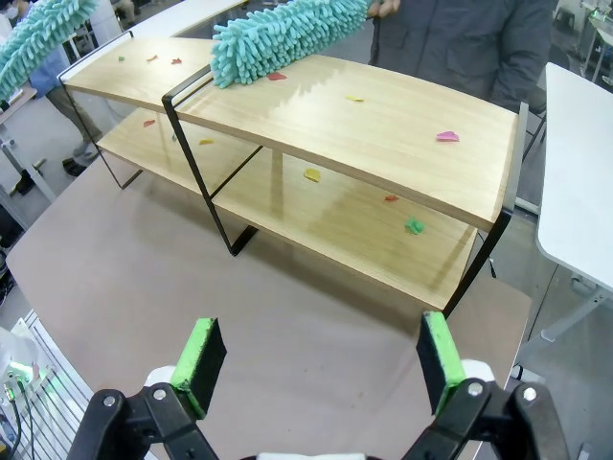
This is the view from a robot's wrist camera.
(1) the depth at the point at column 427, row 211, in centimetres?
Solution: 50.4 cm
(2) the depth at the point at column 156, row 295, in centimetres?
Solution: 63.9 cm
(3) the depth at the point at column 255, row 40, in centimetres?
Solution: 39.5 cm
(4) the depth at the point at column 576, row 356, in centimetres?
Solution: 108.4 cm
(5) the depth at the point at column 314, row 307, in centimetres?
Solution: 60.4 cm
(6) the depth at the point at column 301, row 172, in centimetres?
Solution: 57.4 cm
